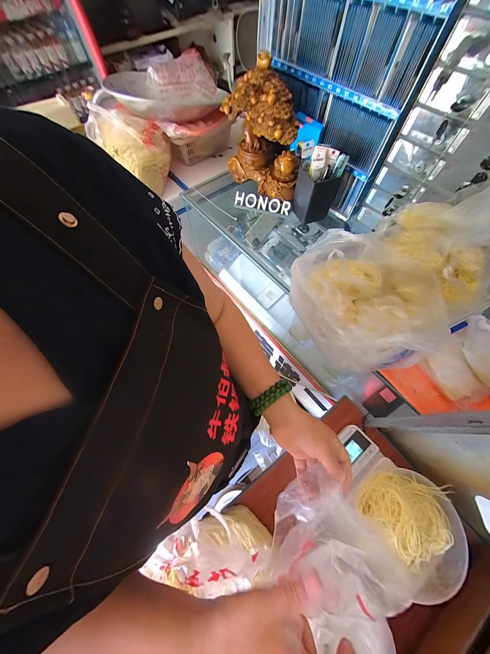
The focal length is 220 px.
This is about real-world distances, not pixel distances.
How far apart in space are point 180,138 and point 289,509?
100.9 cm

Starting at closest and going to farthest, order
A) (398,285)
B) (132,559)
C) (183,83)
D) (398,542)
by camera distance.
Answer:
(132,559), (398,542), (398,285), (183,83)

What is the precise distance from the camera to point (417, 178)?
1.732 feet

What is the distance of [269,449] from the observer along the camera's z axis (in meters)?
0.99

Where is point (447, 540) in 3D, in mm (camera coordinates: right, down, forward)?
(313, 331, 336)

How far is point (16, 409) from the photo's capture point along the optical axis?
5.11 inches

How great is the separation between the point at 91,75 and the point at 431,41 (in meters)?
2.36

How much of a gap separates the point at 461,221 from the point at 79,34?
2589mm

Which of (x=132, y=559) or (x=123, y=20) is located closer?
(x=132, y=559)

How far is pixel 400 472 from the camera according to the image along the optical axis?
387 mm

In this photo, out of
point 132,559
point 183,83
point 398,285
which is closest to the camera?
point 132,559

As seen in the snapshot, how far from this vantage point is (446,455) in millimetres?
358

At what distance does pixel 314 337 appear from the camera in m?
0.40

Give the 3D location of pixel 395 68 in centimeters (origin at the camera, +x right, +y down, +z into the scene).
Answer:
(28.6, -49.0, 41.2)

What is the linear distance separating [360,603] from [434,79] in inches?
32.03

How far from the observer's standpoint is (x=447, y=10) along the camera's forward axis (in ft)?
1.10

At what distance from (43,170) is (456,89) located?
0.85 meters

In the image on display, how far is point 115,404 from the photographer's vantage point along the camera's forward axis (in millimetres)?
176

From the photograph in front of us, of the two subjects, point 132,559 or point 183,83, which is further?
point 183,83

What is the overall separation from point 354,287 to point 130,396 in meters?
0.43

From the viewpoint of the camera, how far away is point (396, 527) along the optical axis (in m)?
0.33

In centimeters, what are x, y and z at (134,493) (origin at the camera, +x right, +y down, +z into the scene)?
(-9.3, 14.1, 18.4)

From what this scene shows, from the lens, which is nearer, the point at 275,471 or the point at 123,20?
the point at 275,471
